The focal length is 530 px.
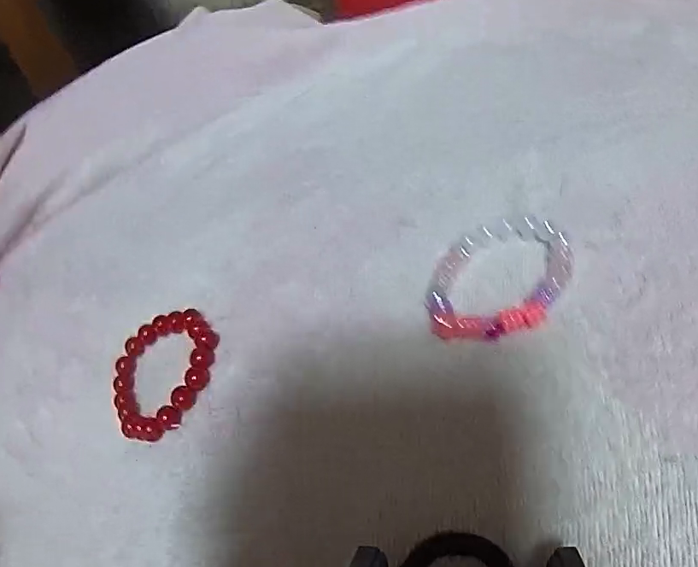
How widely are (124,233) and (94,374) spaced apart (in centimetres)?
12.9

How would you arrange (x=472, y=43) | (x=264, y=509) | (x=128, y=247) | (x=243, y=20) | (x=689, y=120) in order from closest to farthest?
(x=264, y=509) → (x=689, y=120) → (x=128, y=247) → (x=472, y=43) → (x=243, y=20)

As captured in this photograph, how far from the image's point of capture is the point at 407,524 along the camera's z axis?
0.129m

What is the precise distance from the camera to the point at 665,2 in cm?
37.9

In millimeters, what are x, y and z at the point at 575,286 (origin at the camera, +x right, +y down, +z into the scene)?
(74, -1, 163)

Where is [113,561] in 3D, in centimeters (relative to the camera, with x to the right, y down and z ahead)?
(-9.3, 9.3, 16.2)

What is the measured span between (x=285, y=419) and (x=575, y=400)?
0.305ft

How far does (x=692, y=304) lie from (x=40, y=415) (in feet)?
0.983

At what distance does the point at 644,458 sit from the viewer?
11.5cm

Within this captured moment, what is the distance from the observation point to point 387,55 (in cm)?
39.7

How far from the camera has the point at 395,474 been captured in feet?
0.462

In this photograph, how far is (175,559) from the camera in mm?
151

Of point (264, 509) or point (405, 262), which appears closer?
point (264, 509)

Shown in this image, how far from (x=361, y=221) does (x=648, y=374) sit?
0.445 ft

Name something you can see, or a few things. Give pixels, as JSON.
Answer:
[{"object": "red bead bracelet", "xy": [166, 375]}]

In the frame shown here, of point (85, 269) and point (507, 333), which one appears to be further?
point (85, 269)

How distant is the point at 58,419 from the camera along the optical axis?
0.233 metres

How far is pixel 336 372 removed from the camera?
17.6cm
